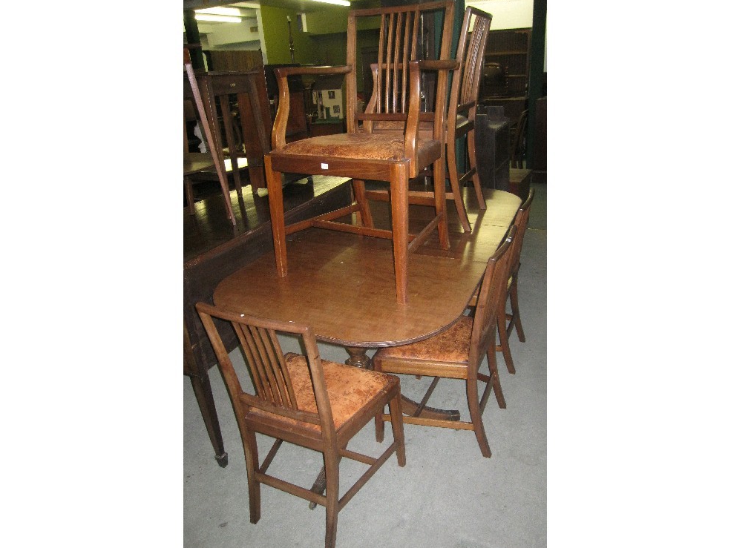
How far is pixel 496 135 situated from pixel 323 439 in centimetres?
312

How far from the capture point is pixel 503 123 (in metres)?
4.14

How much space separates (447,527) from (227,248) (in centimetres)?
133

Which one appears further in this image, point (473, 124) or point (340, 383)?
point (473, 124)

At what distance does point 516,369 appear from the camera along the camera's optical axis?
2.40 m

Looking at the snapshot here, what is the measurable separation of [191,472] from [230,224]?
1.09 metres

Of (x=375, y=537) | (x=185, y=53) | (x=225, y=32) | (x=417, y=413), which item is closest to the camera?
(x=375, y=537)

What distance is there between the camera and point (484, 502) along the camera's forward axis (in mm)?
1655

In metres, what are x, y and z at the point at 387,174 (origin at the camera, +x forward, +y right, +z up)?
(1.69, 0.07, 0.34)

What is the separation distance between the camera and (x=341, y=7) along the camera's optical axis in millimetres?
11255

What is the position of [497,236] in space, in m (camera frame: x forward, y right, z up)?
(2.34, 0.63, 0.18)

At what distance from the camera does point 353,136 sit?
2.11 m

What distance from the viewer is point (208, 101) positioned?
227 cm

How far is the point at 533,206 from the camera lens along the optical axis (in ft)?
16.6

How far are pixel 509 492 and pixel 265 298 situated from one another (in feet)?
3.60

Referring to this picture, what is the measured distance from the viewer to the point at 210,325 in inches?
54.3

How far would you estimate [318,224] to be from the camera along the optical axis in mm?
2133

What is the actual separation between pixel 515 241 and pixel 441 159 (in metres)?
0.46

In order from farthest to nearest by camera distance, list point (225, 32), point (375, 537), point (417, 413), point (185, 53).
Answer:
point (225, 32)
point (185, 53)
point (417, 413)
point (375, 537)

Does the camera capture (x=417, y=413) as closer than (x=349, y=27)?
Yes

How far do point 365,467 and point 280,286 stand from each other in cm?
76

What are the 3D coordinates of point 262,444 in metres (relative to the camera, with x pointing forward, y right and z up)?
(2.05, -0.43, -0.71)

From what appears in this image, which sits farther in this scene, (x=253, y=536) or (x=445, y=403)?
(x=445, y=403)
